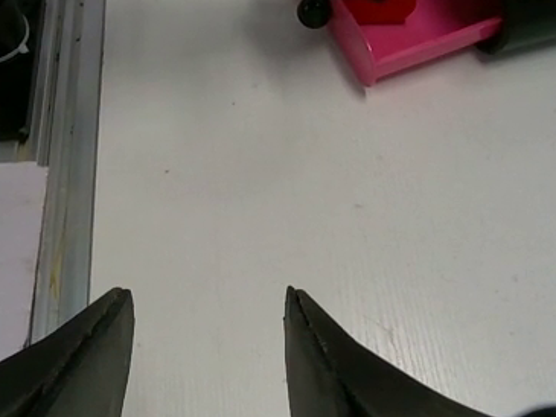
Query: Please report the distance between the lens and the point at (387, 349). I need it in cm.
Result: About 40.6 cm
Query: Where along the depth axis is the point at (227, 408), counting from the camera? I need it in cm.
Result: About 38.3 cm
Query: Depth reading at the point at (325, 241)? I need it in cm.
Result: About 44.6 cm
Query: Check whether the distance from the camera to the point at (182, 172) exceeds 40 cm. Write 1 for yes and 0 for no.
Result: 1
Query: 60 cm — is the point at (270, 410) closer than that to the camera? Write 1 for yes and 0 for no.
Result: 1
Query: How far away from the viewer does the point at (316, 239) sit? I need it in cm.
Result: About 44.6 cm
Query: How far are the point at (182, 172) and the point at (227, 408) from each other? I need it in cm.
Result: About 18.8 cm
